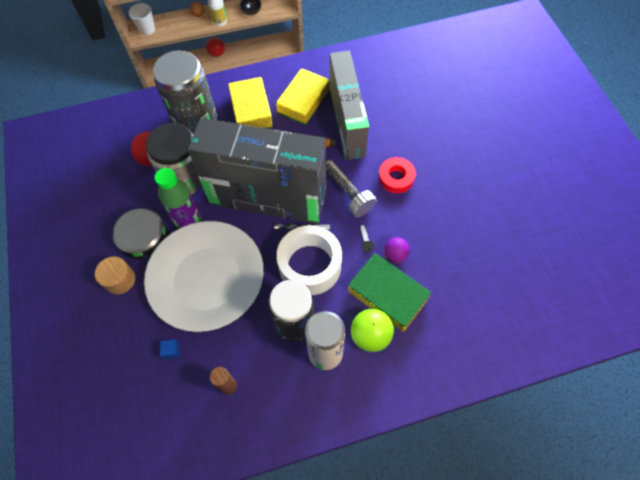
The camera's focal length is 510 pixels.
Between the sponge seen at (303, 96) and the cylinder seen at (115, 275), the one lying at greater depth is the sponge.
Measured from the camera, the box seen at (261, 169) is 30.5 inches away.
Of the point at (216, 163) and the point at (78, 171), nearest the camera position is the point at (216, 163).
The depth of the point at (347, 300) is 32.9 inches.
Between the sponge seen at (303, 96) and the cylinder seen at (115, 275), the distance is 18.7 inches.
